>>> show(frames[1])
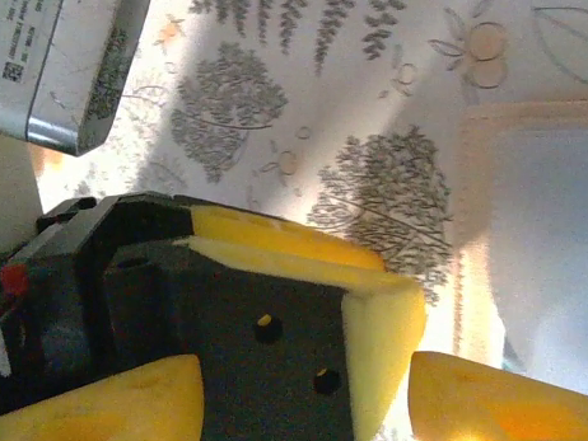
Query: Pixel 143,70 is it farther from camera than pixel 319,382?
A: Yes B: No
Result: A: Yes
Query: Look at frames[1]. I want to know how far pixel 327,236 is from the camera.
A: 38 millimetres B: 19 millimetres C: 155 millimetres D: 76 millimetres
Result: C: 155 millimetres
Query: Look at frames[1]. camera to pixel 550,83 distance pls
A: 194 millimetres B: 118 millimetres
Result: B: 118 millimetres
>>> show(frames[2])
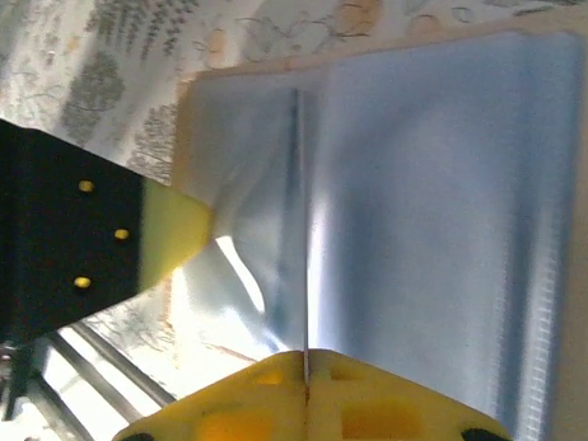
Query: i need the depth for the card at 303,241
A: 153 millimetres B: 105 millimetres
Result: A: 153 millimetres
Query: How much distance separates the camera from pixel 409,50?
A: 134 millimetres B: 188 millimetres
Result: A: 134 millimetres
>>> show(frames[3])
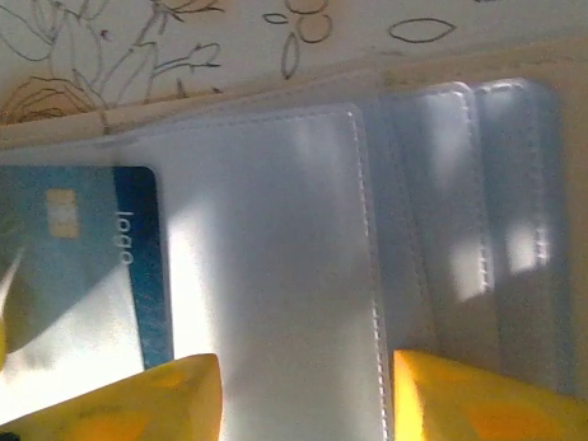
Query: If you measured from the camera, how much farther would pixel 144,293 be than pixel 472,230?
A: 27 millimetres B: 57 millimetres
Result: A: 27 millimetres
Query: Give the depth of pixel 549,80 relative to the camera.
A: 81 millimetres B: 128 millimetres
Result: A: 81 millimetres
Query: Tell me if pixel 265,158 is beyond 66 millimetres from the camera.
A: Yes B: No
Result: A: Yes
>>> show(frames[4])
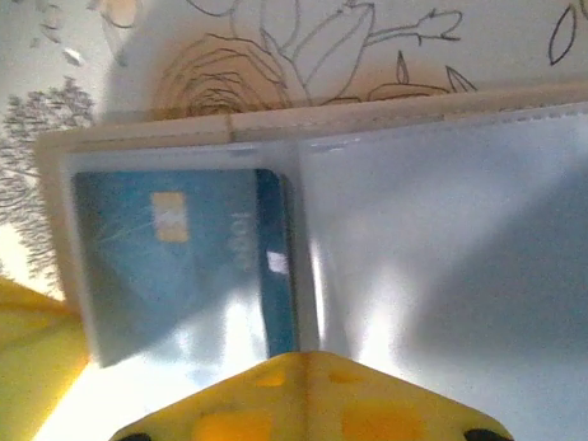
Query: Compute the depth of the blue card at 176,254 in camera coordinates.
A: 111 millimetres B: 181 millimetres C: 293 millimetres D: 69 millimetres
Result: A: 111 millimetres
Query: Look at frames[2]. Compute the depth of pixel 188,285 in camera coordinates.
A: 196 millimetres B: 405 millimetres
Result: A: 196 millimetres
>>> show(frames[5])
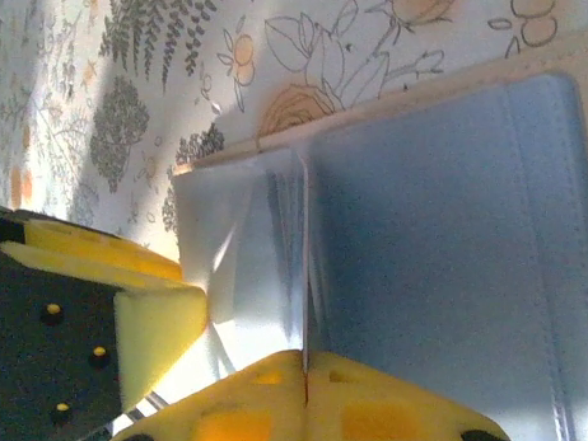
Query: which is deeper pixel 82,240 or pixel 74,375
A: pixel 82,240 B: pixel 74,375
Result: A: pixel 82,240
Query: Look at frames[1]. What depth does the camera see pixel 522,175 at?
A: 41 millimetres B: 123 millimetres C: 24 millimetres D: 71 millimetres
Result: B: 123 millimetres
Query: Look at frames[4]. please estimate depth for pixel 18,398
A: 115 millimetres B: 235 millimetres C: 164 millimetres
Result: A: 115 millimetres
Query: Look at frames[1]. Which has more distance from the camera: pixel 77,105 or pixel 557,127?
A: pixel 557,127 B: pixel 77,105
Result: A: pixel 557,127
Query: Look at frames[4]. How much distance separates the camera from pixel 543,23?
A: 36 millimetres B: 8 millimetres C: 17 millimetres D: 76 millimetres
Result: D: 76 millimetres
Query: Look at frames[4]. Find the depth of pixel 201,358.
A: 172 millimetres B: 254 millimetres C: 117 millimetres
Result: C: 117 millimetres
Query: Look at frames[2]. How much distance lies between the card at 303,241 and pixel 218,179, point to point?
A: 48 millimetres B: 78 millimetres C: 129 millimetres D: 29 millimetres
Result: A: 48 millimetres
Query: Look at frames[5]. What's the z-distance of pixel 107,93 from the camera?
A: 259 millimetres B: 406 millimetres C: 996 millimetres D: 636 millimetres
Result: A: 259 millimetres
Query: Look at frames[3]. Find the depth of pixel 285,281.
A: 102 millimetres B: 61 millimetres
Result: A: 102 millimetres
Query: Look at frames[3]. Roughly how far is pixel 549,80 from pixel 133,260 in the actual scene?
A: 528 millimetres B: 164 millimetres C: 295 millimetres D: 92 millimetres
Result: D: 92 millimetres
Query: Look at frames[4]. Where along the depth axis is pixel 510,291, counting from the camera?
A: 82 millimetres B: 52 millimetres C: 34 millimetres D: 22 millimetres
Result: A: 82 millimetres
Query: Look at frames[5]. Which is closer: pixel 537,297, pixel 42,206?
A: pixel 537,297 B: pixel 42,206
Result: A: pixel 537,297
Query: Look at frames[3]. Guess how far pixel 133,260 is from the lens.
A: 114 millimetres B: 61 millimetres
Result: A: 114 millimetres
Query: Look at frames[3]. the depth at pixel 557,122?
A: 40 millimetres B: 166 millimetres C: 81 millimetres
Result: C: 81 millimetres
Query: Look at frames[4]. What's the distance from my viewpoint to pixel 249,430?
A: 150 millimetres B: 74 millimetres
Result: B: 74 millimetres
